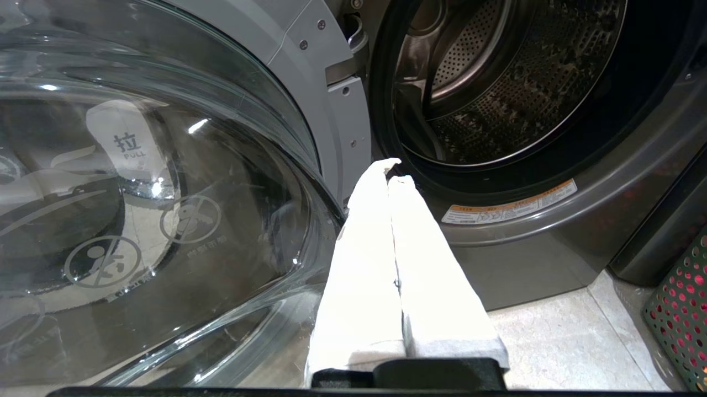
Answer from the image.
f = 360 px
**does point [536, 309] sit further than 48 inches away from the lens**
no

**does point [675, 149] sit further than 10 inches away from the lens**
yes

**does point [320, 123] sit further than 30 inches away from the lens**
no

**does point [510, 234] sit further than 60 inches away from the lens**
no

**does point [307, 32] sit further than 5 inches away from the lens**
yes

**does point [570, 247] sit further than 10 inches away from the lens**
yes

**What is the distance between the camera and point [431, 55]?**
36.5 inches

